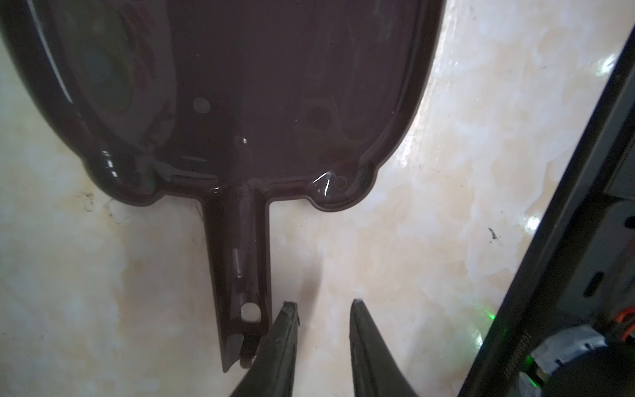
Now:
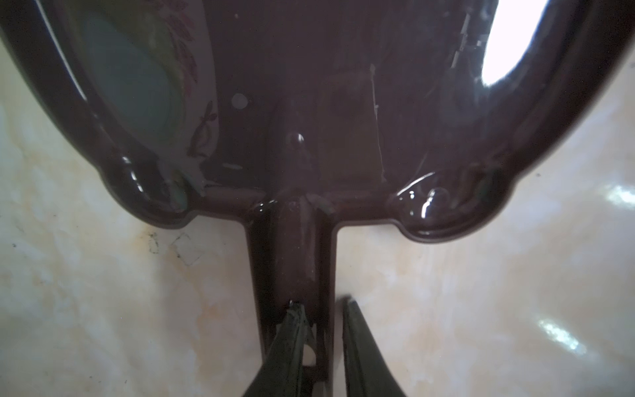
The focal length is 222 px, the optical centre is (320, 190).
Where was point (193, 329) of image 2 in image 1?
[119, 282]
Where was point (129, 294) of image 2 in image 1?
[59, 248]
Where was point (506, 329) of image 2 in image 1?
[361, 282]
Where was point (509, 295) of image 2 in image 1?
[362, 257]
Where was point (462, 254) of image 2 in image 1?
[330, 225]
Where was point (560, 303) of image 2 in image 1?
[393, 263]
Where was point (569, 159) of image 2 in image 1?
[389, 164]
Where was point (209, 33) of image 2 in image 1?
[152, 47]
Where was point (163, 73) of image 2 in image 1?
[113, 68]
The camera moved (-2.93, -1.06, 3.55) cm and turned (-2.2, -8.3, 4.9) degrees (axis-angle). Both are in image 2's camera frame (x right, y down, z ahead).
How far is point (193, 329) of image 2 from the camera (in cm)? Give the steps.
Same point in image 1: (119, 282)
Lens distortion: small, but non-square pixels can throw off triangulation
Depth ≈ 11.0 cm
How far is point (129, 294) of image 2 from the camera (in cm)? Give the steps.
Same point in image 1: (59, 248)
Lens distortion: small
With the camera's turn undone = (59, 248) rotated by (2.2, 8.3, -4.9) degrees = (131, 249)
Parallax in y = 249 − 294 = -45 px
Pixels from centre = 249 − 190 = 59 px
Depth = (focal length × move down − pixels from centre × move ahead) ÷ parallax = (222 × (-1.06) − 59 × 3.55) ÷ (-45) = (-235.32 − 209.45) ÷ (-45) = -444.77 ÷ (-45) = 9.9 cm
